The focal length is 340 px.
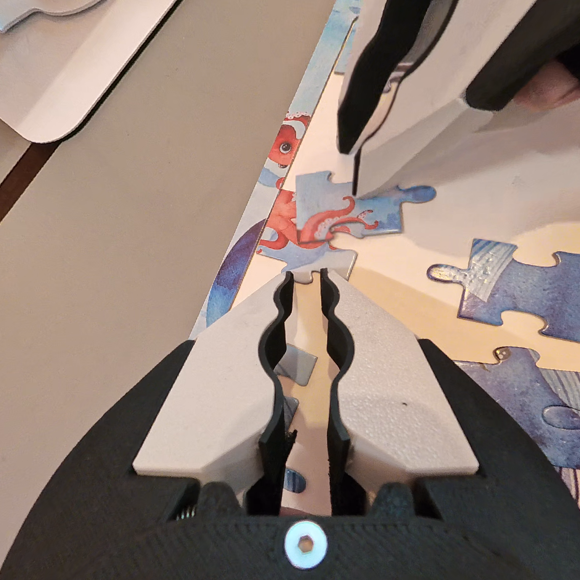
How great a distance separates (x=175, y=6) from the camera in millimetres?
221

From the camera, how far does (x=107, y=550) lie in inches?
2.02

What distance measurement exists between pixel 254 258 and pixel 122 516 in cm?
12.3

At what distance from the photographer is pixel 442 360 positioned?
85 millimetres

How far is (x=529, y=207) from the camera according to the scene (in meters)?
0.138

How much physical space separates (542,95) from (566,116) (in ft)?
0.201

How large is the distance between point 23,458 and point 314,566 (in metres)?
0.193

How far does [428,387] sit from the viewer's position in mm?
77

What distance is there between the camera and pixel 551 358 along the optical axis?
0.400 feet

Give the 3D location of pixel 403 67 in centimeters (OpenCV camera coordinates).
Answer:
(5.3, -10.1, 16.0)

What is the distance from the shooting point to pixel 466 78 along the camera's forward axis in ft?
0.287

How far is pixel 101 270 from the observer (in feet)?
0.619

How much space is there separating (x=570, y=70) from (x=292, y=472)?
15.8 cm

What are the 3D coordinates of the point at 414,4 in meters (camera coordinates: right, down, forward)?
(0.041, -0.092, 0.114)

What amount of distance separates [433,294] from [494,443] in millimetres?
84

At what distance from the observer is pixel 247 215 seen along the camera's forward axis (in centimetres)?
17.3

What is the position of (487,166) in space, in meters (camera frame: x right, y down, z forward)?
(0.087, -0.053, 0.147)
